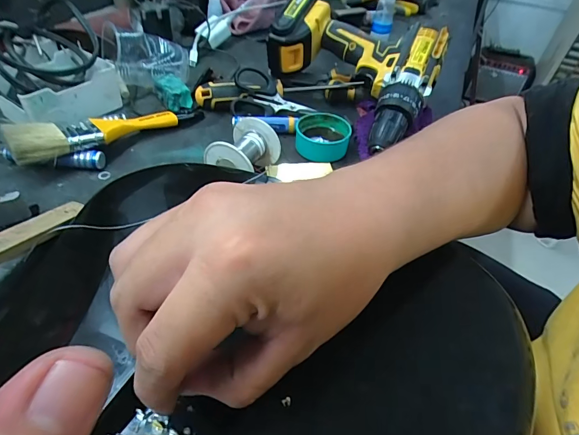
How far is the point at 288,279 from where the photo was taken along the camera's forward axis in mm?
136

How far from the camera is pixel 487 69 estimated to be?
2.131 m

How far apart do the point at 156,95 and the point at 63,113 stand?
0.117 m

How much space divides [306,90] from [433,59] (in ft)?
0.508

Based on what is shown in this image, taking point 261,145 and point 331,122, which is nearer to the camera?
point 261,145

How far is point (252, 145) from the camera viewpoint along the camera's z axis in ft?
1.149

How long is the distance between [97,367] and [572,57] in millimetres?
2396

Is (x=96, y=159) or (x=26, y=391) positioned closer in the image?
(x=26, y=391)

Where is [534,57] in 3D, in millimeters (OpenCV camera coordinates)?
(1415, -921, 2103)

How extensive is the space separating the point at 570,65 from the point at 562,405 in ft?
7.180

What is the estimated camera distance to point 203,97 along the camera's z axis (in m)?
0.444

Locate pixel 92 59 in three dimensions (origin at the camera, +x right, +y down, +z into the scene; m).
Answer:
(-0.232, -0.185, 0.424)

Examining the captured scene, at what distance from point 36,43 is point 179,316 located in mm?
446

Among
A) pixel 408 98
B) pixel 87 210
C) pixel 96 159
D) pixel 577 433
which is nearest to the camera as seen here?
pixel 577 433

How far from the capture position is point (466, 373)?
32.7 centimetres

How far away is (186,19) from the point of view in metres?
0.605

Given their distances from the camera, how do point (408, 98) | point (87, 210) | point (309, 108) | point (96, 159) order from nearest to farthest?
point (87, 210)
point (96, 159)
point (408, 98)
point (309, 108)

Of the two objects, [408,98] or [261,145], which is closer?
[261,145]

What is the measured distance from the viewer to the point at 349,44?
1.469 feet

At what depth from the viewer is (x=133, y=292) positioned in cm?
15.0

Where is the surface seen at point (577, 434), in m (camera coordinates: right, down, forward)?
(0.174, 0.131, 0.222)

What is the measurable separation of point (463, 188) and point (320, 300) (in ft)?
0.454

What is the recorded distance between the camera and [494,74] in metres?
2.132
